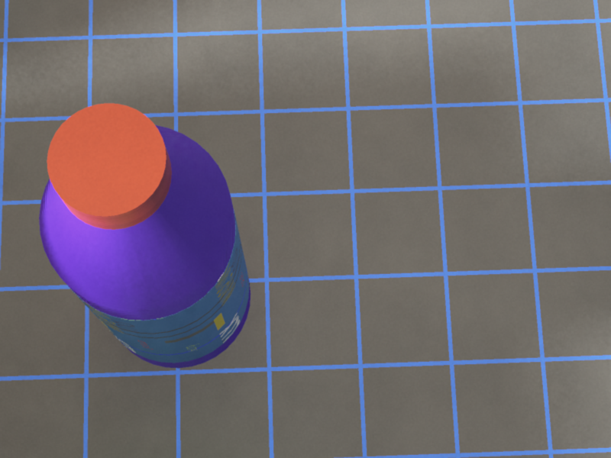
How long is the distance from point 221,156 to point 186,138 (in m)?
0.128

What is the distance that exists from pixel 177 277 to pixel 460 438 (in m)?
0.164

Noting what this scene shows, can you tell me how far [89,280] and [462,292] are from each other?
0.591 feet

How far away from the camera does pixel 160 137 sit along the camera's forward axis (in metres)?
0.298

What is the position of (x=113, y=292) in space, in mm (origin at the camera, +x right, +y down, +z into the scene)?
(-55, 18, 334)

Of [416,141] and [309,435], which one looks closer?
[309,435]

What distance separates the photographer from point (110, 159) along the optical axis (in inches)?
11.66

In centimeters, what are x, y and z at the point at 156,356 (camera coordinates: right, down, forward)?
(-5.4, 4.7, 42.9)

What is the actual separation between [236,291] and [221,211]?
0.219 feet

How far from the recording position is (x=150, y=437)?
1.476ft

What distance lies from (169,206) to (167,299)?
3.5 centimetres

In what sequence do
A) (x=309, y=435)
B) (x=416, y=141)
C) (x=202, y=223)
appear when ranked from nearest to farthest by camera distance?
(x=202, y=223), (x=309, y=435), (x=416, y=141)

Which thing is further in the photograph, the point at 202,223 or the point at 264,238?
the point at 264,238

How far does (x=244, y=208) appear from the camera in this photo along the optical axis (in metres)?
0.473

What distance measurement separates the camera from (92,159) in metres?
0.296

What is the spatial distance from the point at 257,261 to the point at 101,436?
0.091 m

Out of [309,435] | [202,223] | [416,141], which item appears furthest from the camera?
[416,141]

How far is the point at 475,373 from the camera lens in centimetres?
45.6

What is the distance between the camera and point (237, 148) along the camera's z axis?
480 millimetres

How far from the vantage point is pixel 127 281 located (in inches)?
12.96

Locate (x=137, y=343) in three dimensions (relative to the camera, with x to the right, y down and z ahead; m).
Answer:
(-0.058, 0.039, 0.404)

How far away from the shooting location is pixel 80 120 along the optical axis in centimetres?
29.9
